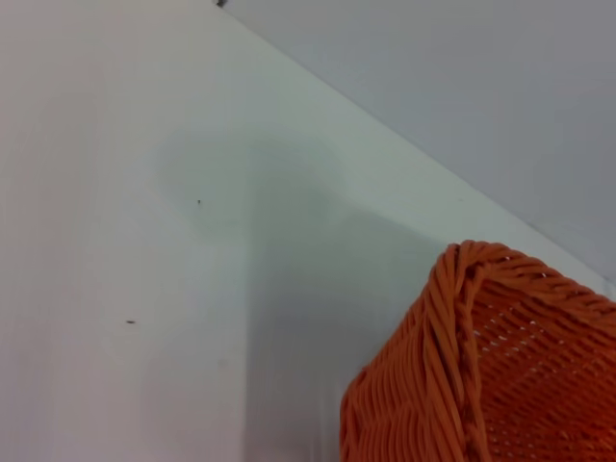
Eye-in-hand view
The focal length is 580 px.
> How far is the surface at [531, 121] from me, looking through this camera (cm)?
42.4 centimeters
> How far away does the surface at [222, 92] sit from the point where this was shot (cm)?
32.9 centimeters
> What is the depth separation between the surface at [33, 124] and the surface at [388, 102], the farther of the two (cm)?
17.2 centimeters
